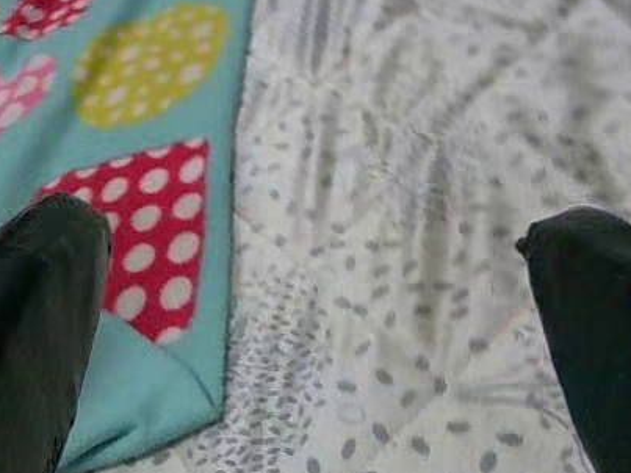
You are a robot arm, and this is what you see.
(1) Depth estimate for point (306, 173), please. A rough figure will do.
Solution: Along the camera's viewing axis, point (306, 173) is 366 millimeters out.
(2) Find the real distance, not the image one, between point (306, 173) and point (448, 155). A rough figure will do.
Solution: Going straight from point (306, 173) to point (448, 155) covers 80 millimeters.
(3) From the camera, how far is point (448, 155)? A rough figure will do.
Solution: The scene depth at point (448, 155) is 340 millimeters.
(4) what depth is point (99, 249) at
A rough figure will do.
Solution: Point (99, 249) has a depth from the camera of 96 millimeters.
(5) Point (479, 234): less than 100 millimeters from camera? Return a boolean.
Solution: False
